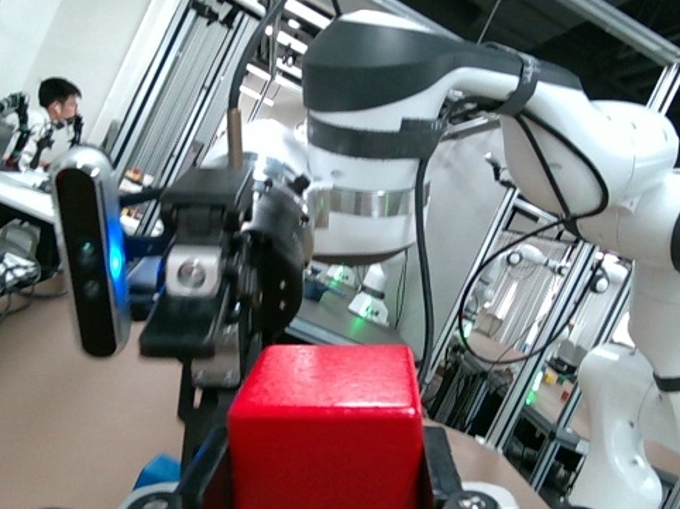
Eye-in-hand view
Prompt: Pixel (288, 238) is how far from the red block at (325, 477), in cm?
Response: Just about 19.8cm.

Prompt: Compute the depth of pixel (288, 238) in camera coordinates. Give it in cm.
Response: 32.6cm.

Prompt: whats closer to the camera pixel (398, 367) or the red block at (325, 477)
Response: That would be the red block at (325, 477).

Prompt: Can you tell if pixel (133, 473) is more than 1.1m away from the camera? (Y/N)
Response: N.

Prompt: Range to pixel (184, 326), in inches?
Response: The camera is 9.4in from pixel (184, 326).

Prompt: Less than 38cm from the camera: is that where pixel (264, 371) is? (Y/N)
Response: Y.

